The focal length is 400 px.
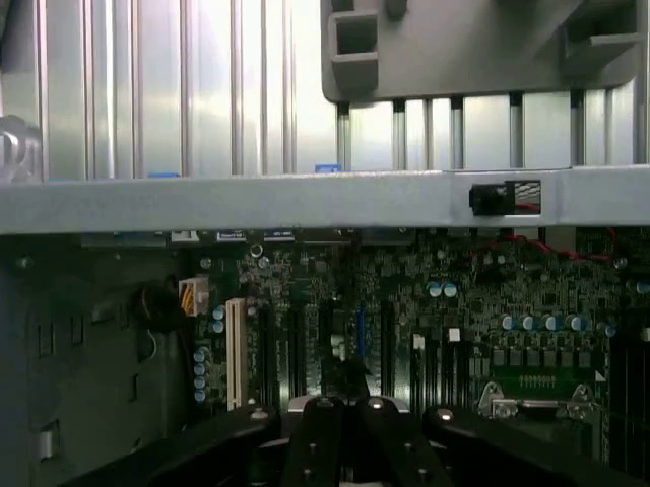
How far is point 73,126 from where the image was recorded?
12.25 inches

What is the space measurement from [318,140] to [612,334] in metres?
0.230

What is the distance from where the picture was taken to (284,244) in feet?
0.902

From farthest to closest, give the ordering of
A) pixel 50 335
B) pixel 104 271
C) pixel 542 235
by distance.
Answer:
pixel 542 235 > pixel 104 271 > pixel 50 335

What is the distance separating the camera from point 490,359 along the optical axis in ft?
0.848

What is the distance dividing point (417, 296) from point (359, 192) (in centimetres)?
16.2

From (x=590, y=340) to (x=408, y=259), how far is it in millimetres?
125

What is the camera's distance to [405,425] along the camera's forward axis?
0.098 metres

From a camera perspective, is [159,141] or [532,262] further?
[159,141]

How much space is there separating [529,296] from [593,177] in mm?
164

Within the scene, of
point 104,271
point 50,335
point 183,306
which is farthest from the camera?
point 183,306

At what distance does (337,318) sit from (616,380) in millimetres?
180

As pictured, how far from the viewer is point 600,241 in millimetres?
250

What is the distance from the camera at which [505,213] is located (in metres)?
0.114

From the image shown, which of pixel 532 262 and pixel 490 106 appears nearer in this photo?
pixel 532 262

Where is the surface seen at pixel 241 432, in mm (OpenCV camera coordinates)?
(-19, 43, 93)

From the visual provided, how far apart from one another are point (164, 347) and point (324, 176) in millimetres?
192

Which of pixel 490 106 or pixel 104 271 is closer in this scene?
pixel 104 271

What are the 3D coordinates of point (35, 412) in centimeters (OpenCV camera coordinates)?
(-11.7, 6.7, 16.0)

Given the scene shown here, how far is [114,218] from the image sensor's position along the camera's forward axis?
0.127 m

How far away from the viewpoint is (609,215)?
11.0 centimetres

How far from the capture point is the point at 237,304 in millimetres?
266

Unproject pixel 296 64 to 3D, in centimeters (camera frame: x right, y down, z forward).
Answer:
(-2.0, -13.4, 29.0)
